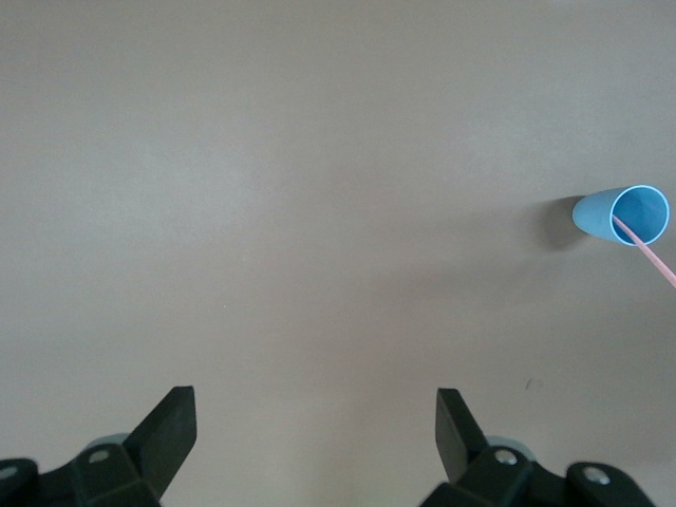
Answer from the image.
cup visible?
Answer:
yes
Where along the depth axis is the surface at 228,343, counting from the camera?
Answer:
Roughly 63 cm.
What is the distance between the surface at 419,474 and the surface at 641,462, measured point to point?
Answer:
38 cm
